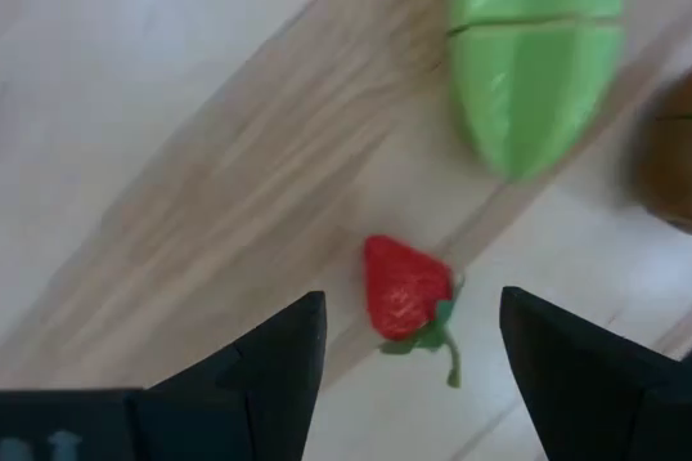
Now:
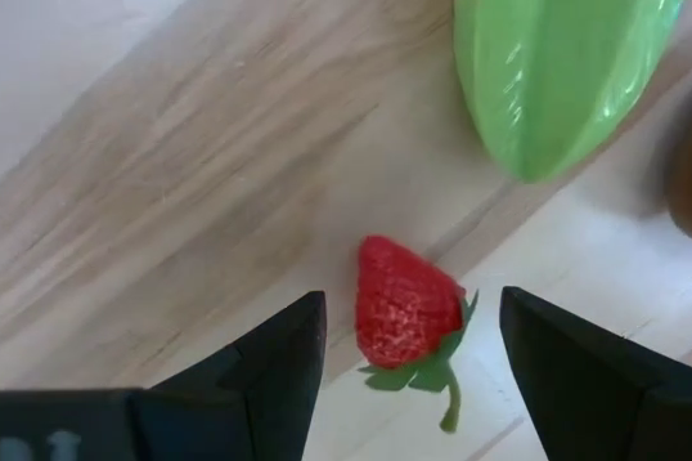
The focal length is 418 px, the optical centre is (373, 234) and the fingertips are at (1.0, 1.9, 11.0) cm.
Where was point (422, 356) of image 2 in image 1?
[422, 323]
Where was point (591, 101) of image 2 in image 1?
[560, 114]
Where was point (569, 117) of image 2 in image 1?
[543, 128]
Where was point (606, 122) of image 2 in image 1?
[572, 130]
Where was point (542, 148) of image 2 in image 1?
[524, 153]
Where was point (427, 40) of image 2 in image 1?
[431, 75]
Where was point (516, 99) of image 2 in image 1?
[502, 116]
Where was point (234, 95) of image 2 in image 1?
[287, 124]
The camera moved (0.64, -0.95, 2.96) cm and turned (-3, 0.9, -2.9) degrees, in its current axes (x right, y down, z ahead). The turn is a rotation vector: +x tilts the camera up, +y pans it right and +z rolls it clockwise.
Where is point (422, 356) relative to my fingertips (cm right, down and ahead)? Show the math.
Match in image 1: (422, 323)
Lens distortion: small
With the camera's turn undone = (422, 323) rotated by (3, -0.9, 2.9) degrees = (411, 302)
Parallax in y = 302 − 356 = -54 px
Pixels from centre = 302 − 234 = 68 px
Depth = (focal length × move down − pixels from centre × move ahead) ÷ parallax = (418 × (-0.95) − 68 × 2.96) ÷ (-54) = (-397.1 − 201.28) ÷ (-54) = -598.38 ÷ (-54) = 11.1 cm
Right of the camera = (x − centre x) × depth ÷ focal length = (422 − 373) × 11.1 ÷ 418 = 1.3 cm
Down from the camera = (y − centre y) × depth ÷ focal length = (356 − 234) × 11.1 ÷ 418 = 3.2 cm
From the fingertips = (right, down, depth) − fingertips = (1.3, 3.2, 11.1) − (1.0, 1.9, 11.0) = (0.3, 1.3, 0.1) cm
Between the fingers? maybe
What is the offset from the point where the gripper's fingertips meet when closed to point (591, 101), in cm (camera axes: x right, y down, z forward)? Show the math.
Match in image 1: (560, 114)
Lens distortion: small
With the camera's turn undone = (560, 114) rotated by (3, -0.9, 2.9) degrees = (562, 100)
Parallax in x = 562 − 591 = -29 px
Pixels from centre = 562 − 373 = 189 px
Depth = (focal length × move right − pixels from centre × move ahead) ÷ parallax = (418 × 0.64 − 189 × 2.96) ÷ (-29) = (267.52 − 559.44) ÷ (-29) = -291.92 ÷ (-29) = 10.1 cm
Right of the camera = (x − centre x) × depth ÷ focal length = (591 − 373) × 10.1 ÷ 418 = 5.3 cm
Down from the camera = (y − centre y) × depth ÷ focal length = (101 − 234) × 10.1 ÷ 418 = -3.2 cm
From the fingertips = (right, down, depth) − fingertips = (5.3, -3.2, 10.1) − (1.0, 1.9, 11.0) = (4.3, -5.1, -0.9) cm
Between the fingers? no
